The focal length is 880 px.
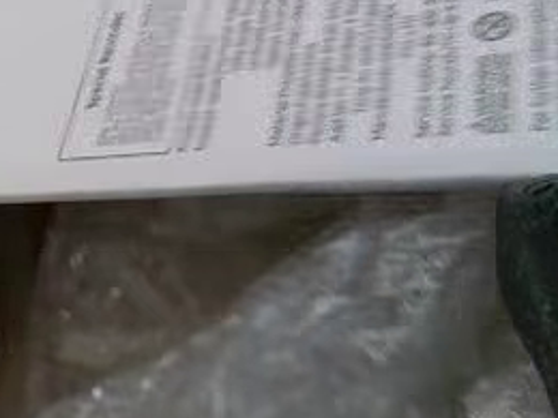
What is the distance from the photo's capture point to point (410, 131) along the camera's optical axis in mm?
121

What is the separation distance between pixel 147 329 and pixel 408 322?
0.175ft

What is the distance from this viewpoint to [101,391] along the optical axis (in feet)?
0.546

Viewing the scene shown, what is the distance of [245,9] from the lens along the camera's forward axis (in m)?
0.139

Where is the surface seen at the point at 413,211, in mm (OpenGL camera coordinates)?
(20, 0, -140)

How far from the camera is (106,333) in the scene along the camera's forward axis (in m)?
0.169

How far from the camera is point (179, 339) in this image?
0.162 metres

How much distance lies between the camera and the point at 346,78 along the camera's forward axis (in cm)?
12.7

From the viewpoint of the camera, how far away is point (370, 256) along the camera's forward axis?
0.467 ft

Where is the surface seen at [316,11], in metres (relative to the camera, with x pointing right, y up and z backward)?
(0.006, 0.030, -0.133)

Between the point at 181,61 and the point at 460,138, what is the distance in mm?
47

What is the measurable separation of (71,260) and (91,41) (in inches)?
1.92

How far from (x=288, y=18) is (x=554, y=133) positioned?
0.144 ft

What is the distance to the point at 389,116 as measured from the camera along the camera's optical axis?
12.2 cm

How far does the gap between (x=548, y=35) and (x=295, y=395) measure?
0.225ft

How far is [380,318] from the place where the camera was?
13.9 cm

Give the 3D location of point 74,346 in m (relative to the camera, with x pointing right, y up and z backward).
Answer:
(-0.041, -0.027, -0.172)

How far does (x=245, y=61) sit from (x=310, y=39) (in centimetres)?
1.1
